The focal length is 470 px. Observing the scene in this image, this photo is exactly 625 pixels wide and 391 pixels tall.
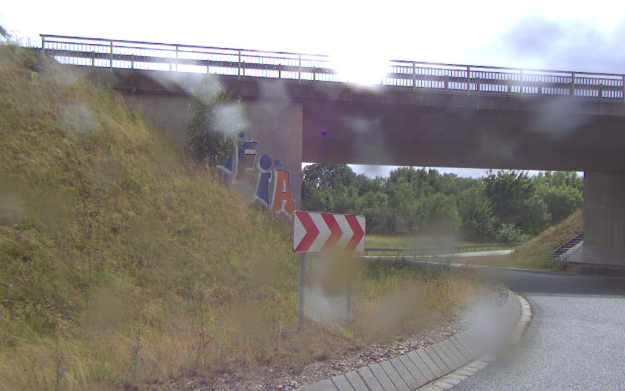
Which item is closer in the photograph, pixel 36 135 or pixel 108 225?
pixel 108 225

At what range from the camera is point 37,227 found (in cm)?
719

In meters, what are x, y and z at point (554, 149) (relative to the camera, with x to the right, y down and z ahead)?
(11.03, -2.00, 22.93)

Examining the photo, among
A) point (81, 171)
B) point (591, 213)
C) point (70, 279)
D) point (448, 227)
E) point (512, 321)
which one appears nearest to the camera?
point (70, 279)

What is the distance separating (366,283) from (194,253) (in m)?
4.32

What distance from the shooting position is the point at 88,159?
9.61m

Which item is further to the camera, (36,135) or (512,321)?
(36,135)

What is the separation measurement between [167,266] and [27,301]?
2.43 metres

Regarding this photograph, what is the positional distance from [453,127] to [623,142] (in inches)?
318

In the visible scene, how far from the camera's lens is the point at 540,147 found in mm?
22527

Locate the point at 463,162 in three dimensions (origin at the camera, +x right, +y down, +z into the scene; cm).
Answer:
(862, -178, 2825)

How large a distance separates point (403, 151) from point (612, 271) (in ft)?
41.9

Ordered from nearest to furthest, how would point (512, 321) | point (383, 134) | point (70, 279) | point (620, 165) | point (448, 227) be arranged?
1. point (70, 279)
2. point (512, 321)
3. point (383, 134)
4. point (620, 165)
5. point (448, 227)

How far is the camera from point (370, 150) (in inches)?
917

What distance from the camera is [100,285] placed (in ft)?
21.2

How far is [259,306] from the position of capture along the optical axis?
7823mm

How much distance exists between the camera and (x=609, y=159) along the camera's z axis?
26.8 m

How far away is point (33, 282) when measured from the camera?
6.15 m

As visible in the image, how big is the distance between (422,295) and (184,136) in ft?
26.7

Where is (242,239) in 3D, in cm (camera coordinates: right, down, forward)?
(-150, 92, 991)

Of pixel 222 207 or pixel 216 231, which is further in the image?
pixel 222 207

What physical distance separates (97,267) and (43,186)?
2514 mm

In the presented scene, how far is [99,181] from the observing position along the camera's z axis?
29.8 ft
